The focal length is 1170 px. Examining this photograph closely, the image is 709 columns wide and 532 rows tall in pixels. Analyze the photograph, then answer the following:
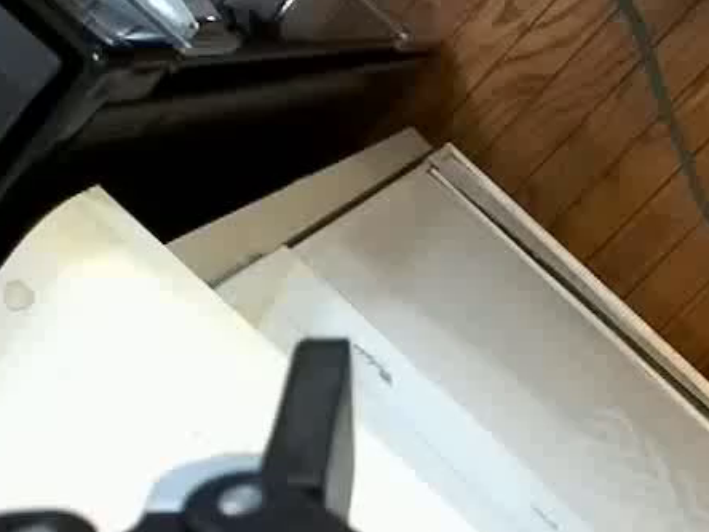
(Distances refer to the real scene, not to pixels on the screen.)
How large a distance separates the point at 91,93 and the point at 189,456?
145 mm

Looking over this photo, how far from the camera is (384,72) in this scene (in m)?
1.096

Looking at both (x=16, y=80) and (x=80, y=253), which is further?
(x=80, y=253)

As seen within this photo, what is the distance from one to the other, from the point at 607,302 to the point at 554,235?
211 mm

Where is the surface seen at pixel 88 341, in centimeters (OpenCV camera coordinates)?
(-10.3, 2.9, 47.0)

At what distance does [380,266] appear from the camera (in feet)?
2.543

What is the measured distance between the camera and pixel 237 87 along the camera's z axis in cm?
67.2

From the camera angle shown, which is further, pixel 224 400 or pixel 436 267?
pixel 436 267

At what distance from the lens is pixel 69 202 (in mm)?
461

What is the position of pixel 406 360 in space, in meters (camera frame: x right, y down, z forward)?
(0.030, 0.053, 0.662)

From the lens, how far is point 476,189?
47.74 inches

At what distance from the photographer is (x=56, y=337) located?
0.474 m

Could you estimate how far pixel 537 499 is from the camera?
0.632 m

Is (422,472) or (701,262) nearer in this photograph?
(422,472)

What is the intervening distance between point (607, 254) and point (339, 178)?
557mm

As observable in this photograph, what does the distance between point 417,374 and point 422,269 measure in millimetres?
189

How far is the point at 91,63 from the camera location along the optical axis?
1.416 feet

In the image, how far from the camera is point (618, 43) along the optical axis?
1.296 m

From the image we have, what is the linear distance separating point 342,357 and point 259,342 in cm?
31.2

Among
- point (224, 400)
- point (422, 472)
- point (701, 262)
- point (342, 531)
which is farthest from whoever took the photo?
point (701, 262)

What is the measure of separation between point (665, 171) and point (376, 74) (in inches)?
16.16

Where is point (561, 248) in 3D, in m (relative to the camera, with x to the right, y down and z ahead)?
(0.223, -0.019, 1.243)

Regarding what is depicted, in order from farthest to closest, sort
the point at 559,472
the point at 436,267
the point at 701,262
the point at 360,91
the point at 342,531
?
the point at 701,262
the point at 360,91
the point at 436,267
the point at 559,472
the point at 342,531
